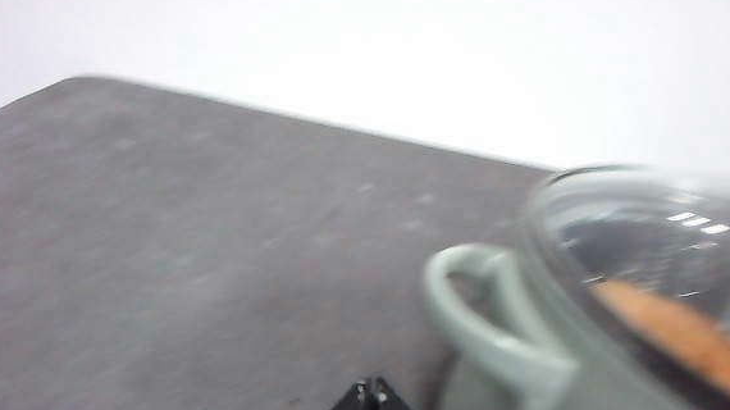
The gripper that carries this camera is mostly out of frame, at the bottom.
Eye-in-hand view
how far do the fingers have to go forward to get to the lid
=> Roughly 17.7 cm ahead of the tips.
Measure the sideways offset of the lid from the jaws.
=> 15.2 cm right, roughly.
